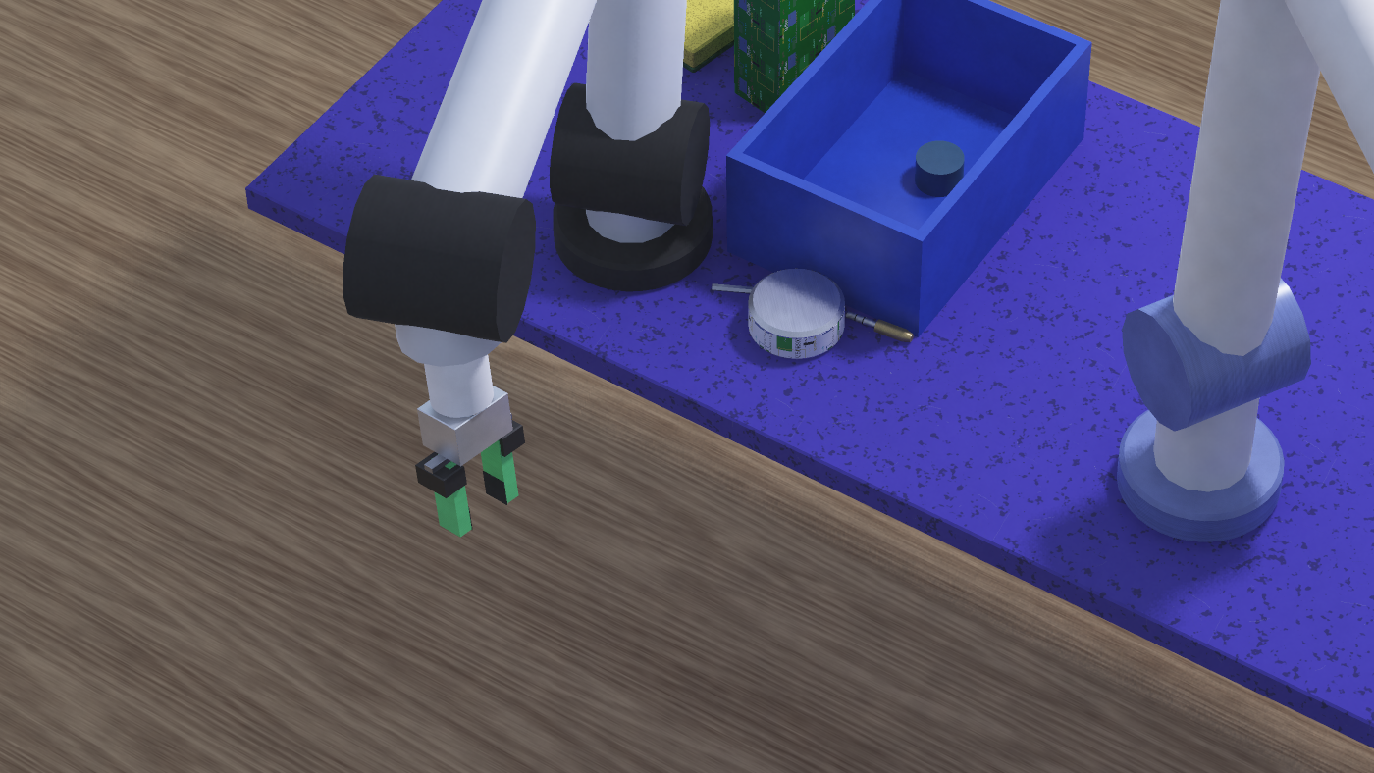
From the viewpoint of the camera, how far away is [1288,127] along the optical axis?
2815 millimetres

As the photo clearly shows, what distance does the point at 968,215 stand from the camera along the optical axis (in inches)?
129.58

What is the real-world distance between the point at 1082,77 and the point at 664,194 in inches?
16.38

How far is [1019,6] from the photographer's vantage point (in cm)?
464.6

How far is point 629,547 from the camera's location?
4.061 m

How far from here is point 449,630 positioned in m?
3.987

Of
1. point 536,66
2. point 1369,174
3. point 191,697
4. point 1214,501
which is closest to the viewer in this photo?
point 536,66

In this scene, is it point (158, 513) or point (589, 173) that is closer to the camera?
point (589, 173)

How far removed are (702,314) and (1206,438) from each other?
49.2 centimetres

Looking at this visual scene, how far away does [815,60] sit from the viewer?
3.377m

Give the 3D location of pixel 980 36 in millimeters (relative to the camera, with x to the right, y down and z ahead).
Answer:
(270, -322, 3450)

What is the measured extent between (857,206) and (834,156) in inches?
8.61

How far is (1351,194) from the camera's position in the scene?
3.421 metres

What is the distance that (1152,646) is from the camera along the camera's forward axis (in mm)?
3958

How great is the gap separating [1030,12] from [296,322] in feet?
3.326

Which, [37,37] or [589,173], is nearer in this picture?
[589,173]

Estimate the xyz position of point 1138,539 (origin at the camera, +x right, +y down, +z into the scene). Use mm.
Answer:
(379, 128, 3147)
